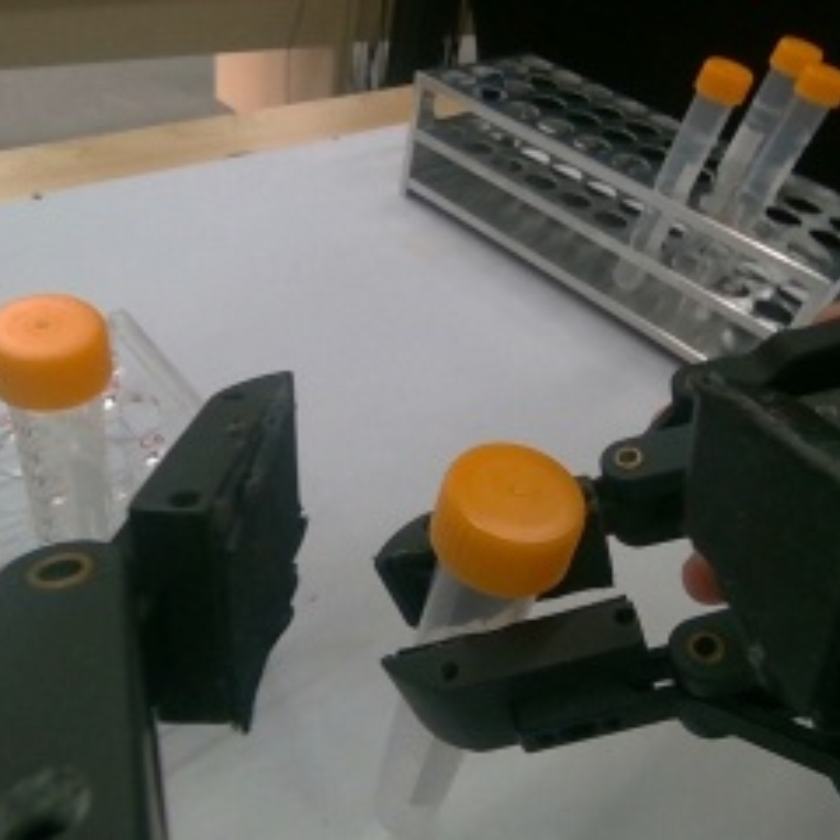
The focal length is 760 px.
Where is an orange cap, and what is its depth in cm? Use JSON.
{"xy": [512, 509], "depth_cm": 10.9}
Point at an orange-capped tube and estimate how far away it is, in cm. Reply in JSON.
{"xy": [43, 337], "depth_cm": 13.1}
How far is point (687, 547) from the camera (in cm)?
28.7
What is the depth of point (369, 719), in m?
0.216
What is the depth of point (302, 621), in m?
0.236
